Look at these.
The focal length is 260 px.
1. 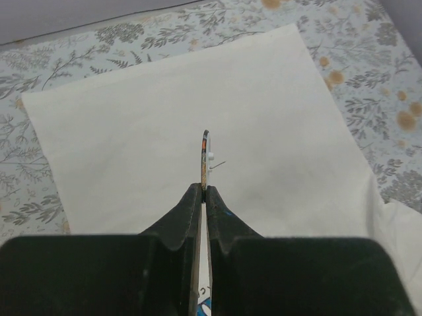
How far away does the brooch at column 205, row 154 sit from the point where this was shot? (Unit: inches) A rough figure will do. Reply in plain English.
Close to 6 in.
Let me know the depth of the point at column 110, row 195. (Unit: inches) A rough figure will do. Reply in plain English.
It's roughly 15 in from the lens.
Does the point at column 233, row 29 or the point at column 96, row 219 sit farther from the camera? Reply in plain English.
The point at column 233, row 29 is further away.
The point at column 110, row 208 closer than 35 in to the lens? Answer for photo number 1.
yes
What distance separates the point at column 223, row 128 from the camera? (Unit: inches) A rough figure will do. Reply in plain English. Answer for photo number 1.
It's about 17 in away.
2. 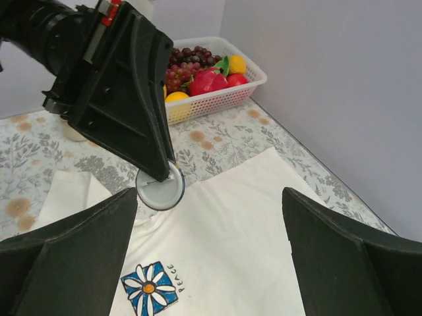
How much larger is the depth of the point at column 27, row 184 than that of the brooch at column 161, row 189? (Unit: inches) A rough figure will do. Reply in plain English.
Roughly 12 in.
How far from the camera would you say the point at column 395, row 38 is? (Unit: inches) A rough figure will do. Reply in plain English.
Looks like 19 in.
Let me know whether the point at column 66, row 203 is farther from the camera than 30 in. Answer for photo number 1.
no
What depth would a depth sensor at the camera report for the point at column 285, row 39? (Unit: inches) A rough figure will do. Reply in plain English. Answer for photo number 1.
Somewhere near 20 in.
